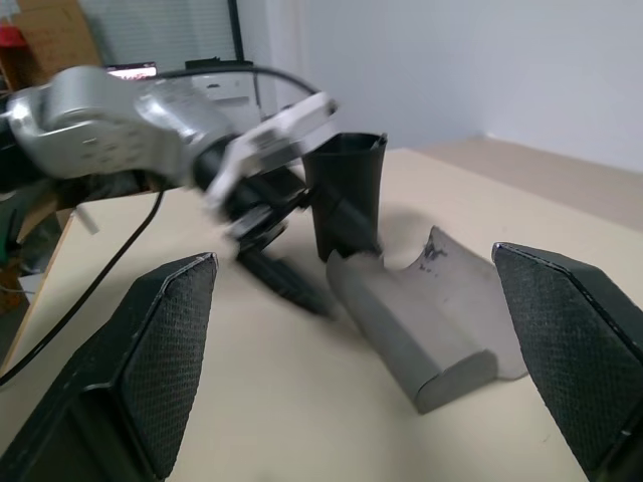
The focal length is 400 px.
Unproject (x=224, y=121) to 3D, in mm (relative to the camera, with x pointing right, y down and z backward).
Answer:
(-64, -83, -276)

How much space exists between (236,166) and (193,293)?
174 millimetres

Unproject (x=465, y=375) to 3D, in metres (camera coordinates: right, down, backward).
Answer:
(0.086, 0.079, -0.229)

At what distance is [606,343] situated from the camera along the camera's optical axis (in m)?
0.063

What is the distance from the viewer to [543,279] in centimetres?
8.1

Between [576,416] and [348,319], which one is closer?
[576,416]

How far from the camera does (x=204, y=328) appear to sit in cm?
8.9

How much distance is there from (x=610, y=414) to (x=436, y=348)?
0.210m

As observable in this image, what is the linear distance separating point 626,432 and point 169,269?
0.082 m

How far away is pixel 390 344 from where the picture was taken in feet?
0.837

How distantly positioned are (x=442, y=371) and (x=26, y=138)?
0.278 m

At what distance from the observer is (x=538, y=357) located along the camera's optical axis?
0.082 meters

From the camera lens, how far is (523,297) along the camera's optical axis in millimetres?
88

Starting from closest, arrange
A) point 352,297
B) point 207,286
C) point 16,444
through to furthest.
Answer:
1. point 16,444
2. point 207,286
3. point 352,297

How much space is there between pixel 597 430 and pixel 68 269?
0.483 meters

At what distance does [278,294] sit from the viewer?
0.243 m

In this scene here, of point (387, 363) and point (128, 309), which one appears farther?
point (387, 363)

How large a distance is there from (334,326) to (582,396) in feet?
0.789

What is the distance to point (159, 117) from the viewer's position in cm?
26.3

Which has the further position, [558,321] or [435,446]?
[435,446]

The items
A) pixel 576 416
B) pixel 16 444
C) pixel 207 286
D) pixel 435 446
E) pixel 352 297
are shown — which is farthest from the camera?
pixel 352 297

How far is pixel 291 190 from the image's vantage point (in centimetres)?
27.6

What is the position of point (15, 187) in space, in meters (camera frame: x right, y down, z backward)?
(-0.196, -0.034, -0.255)
